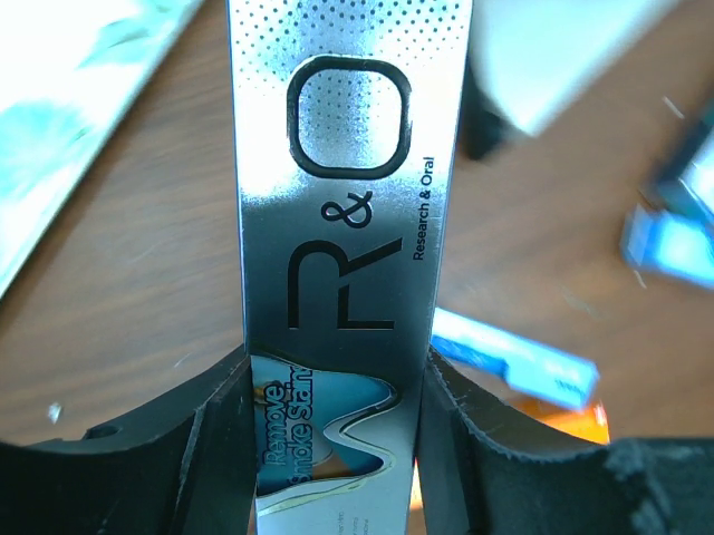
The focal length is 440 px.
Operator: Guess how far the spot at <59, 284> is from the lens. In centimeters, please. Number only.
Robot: 27.4
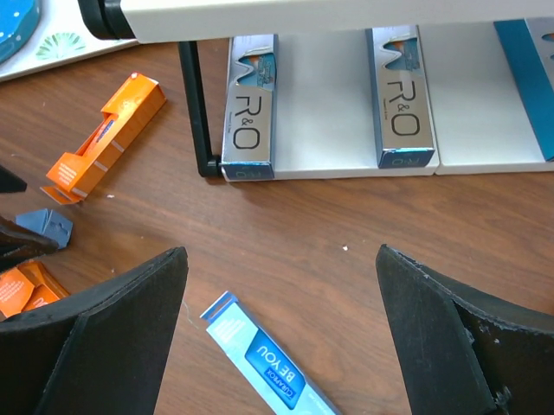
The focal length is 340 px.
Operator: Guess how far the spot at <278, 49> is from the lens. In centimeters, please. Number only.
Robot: 40.1
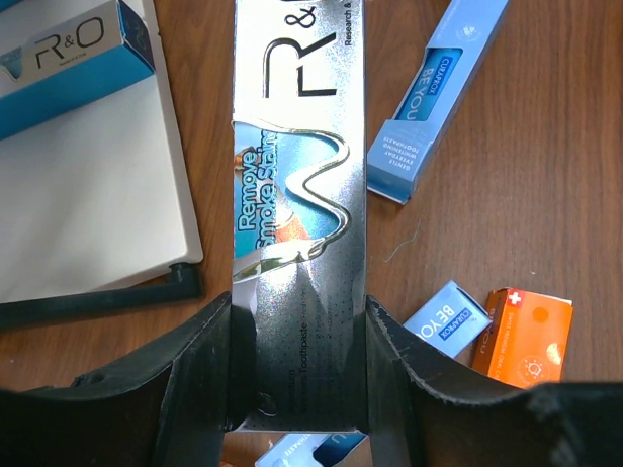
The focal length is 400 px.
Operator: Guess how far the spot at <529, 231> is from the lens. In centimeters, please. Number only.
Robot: 25.9
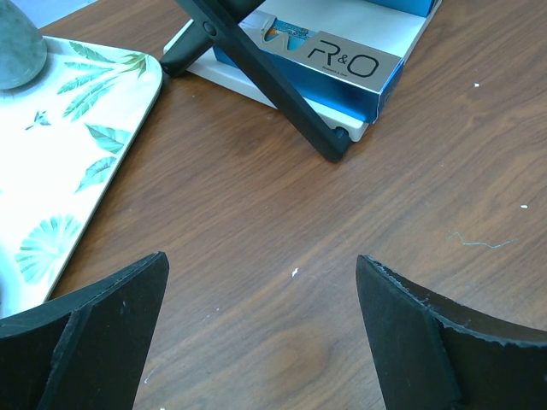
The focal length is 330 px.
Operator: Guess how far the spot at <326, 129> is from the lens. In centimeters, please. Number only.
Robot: 30.1
